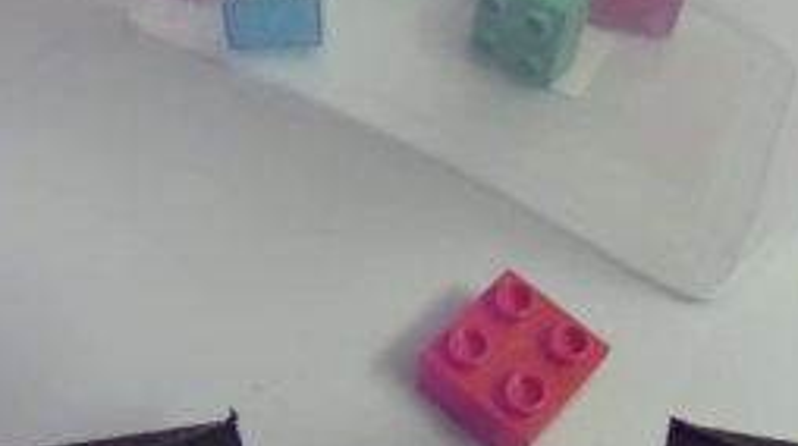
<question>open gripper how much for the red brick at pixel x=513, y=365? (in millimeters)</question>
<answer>31 millimeters.</answer>
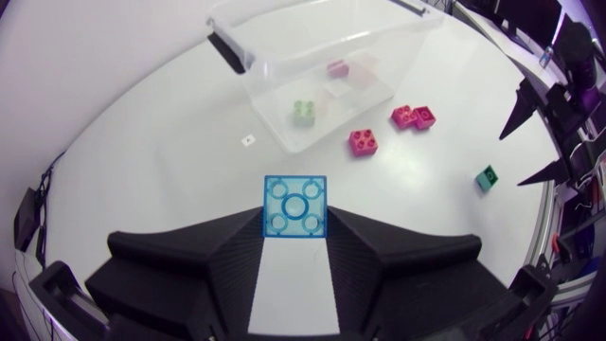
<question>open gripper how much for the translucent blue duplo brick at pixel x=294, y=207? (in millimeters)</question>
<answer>31 millimeters.</answer>
